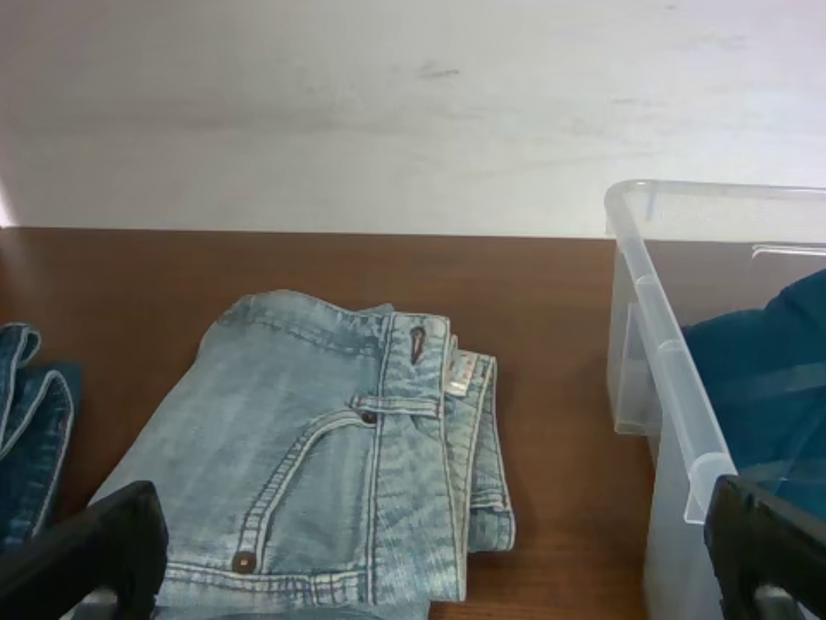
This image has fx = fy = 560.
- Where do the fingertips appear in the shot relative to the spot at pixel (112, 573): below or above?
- Above.
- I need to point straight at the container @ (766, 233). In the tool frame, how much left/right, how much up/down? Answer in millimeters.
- 208 mm to the right, then 38 mm down.
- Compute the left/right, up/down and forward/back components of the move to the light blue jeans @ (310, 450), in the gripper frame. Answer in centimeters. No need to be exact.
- 7 cm to the left, then 12 cm down, then 16 cm forward.
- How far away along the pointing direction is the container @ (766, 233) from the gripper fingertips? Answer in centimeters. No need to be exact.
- 27 cm.
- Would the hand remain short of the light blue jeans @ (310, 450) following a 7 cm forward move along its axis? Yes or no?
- Yes.
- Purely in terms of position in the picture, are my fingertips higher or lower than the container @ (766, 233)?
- Lower.
